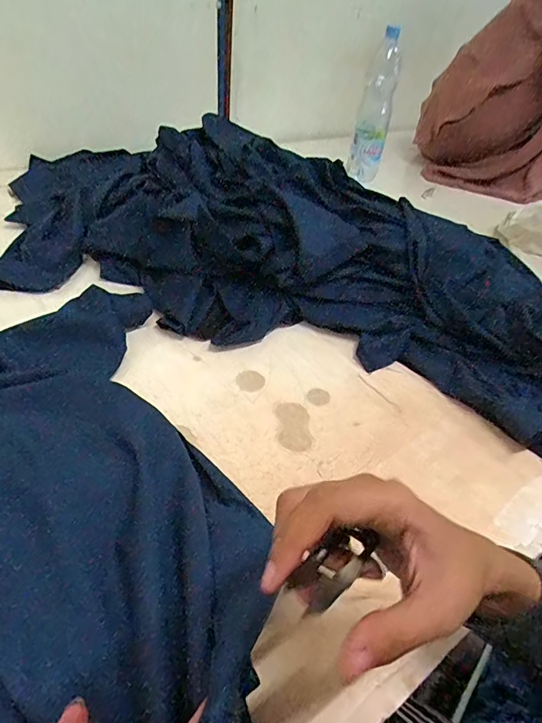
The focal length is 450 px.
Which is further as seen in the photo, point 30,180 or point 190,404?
point 30,180

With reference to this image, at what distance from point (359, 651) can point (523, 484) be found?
14.75 inches

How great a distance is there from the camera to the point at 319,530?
20.2cm

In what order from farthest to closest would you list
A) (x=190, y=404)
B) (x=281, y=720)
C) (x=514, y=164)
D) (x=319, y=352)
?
(x=514, y=164), (x=319, y=352), (x=190, y=404), (x=281, y=720)

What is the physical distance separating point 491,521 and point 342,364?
0.812 feet

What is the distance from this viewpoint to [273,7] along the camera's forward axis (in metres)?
1.108

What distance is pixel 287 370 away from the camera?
1.932 feet

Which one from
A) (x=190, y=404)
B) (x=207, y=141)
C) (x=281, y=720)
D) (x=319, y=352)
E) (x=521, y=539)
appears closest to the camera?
(x=281, y=720)

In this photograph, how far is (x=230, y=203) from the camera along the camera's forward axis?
71.7 cm

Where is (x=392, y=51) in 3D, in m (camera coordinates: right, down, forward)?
(0.273, -0.696, 1.014)

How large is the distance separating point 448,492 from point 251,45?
4.187 feet

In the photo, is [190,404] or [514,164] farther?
[514,164]

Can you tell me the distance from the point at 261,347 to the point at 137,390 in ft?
0.571

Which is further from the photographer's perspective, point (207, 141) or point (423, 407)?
point (207, 141)

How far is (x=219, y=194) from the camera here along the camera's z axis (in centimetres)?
73.7

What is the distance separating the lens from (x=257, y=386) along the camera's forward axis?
55.7cm

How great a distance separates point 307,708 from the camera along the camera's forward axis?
12.16 inches

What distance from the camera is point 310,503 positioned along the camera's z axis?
20.6 centimetres

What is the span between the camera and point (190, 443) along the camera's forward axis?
0.469 metres

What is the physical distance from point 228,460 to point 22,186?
815 millimetres

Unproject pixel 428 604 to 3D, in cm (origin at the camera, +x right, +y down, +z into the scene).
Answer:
(7.2, 11.2, 20.7)

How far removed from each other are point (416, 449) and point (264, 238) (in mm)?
354

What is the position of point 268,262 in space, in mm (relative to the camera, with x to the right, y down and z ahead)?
(-3, -143, 652)
